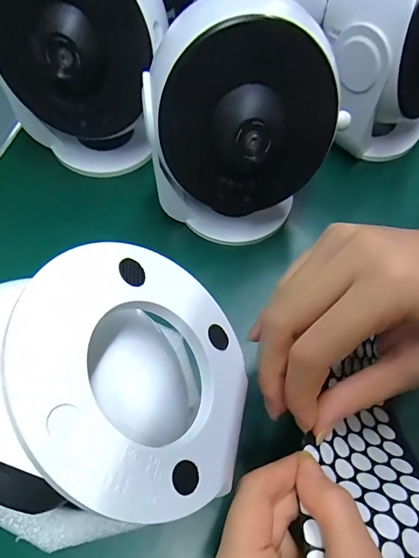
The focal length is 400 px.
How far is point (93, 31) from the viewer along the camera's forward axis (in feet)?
0.85

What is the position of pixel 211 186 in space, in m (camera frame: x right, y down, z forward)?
(0.002, -0.052, 0.252)

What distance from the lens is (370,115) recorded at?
29.6 centimetres

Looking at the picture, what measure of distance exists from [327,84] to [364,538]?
21.1 cm

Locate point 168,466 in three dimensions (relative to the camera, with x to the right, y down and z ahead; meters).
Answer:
(-0.012, 0.055, 0.108)

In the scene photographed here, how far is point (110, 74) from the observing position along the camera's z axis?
0.27 meters

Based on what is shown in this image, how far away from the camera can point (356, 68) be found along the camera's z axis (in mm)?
270

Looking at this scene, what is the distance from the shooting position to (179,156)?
240mm

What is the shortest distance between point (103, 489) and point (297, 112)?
0.21m

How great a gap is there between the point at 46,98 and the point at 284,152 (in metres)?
0.16

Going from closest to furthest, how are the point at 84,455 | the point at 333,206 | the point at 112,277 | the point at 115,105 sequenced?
the point at 84,455
the point at 112,277
the point at 115,105
the point at 333,206

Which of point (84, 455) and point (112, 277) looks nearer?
point (84, 455)

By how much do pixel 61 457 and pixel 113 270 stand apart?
0.193 ft

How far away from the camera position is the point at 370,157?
1.068 ft

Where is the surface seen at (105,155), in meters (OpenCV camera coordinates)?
(-0.076, -0.087, 0.318)

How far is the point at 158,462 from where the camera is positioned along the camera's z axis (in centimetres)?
10.6

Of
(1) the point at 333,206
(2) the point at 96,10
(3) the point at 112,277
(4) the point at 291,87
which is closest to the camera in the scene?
(3) the point at 112,277

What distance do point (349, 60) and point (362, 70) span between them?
1.0 cm

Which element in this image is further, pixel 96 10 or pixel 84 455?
pixel 96 10

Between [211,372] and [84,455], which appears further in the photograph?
[211,372]

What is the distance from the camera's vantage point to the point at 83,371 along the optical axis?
0.343 ft

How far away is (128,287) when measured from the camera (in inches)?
5.02

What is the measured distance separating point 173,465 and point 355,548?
67 mm
